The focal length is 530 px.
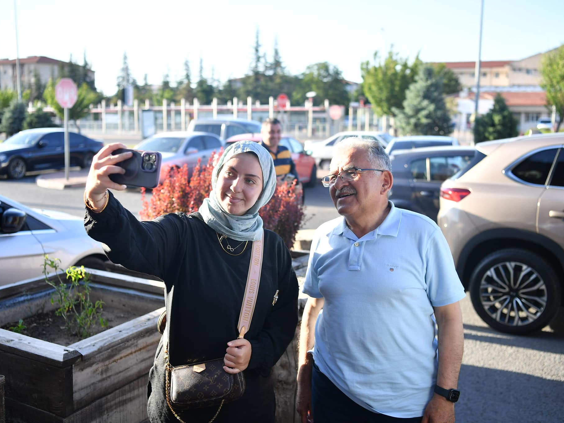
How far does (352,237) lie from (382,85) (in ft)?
127

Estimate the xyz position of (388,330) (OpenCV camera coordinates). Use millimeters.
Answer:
(431, 483, 2132)

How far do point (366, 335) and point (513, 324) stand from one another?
367 centimetres

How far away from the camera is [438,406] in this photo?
2.10 m

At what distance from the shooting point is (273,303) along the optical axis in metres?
2.29

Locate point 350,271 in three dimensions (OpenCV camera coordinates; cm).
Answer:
(29, 25, 222)

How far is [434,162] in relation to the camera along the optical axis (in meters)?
7.87

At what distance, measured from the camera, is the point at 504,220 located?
513cm

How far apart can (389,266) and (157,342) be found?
1746mm

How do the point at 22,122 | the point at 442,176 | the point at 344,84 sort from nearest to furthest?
the point at 442,176
the point at 22,122
the point at 344,84

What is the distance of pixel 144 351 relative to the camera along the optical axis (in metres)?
3.16

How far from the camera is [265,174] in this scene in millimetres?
2229

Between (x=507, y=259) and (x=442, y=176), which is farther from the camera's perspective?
(x=442, y=176)

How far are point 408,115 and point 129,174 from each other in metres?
36.3

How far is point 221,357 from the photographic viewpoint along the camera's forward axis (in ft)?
6.95

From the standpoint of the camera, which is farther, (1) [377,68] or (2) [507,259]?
(1) [377,68]

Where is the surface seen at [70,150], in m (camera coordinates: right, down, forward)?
(-8.03, -2.30, 20.06)

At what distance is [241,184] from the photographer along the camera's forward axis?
2.15 metres

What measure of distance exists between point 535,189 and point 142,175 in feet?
14.5

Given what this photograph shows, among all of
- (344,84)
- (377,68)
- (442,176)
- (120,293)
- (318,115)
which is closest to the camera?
(120,293)

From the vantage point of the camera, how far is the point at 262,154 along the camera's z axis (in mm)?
2222

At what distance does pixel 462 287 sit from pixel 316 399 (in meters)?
0.82

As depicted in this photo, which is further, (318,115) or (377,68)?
(318,115)
